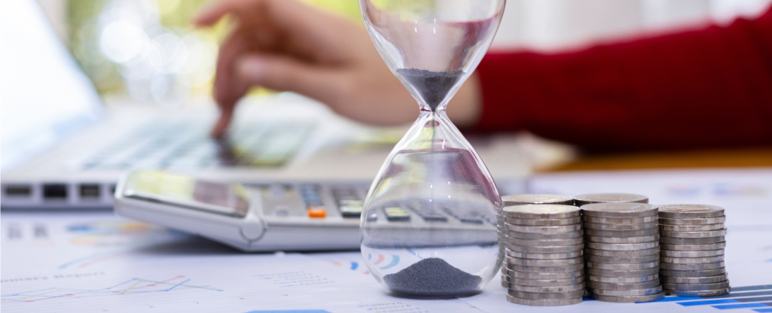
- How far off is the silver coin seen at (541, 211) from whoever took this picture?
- About 13.2 inches from the camera.
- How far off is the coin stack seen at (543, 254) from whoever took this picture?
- About 13.2 inches from the camera.
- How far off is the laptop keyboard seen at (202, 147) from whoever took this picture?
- About 25.2 inches from the camera.
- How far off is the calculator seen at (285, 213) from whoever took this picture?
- About 16.4 inches from the camera.
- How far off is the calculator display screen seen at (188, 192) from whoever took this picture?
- About 16.8 inches from the camera.
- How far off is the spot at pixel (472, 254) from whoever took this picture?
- About 13.4 inches from the camera.
